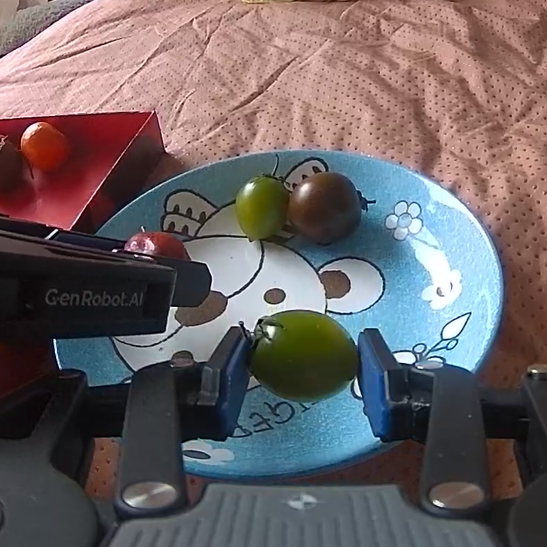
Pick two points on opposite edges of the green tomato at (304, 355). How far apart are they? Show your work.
Real size ≈ 2.4 cm
Endpoints: (300, 400), (309, 310)
Size in pixels = √((309 − 300)² + (400 − 310)²) = 90 px
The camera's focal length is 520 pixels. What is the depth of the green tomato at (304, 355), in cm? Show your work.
Distance from the camera = focal length × real size / size in pixels = 520 × 2.4 / 90 = 13.9 cm
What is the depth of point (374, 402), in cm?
10.5
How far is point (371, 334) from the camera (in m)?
0.130
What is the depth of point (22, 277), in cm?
9.9
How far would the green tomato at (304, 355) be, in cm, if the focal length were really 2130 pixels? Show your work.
Distance from the camera = focal length × real size / size in pixels = 2130 × 2.4 / 90 = 56.8 cm
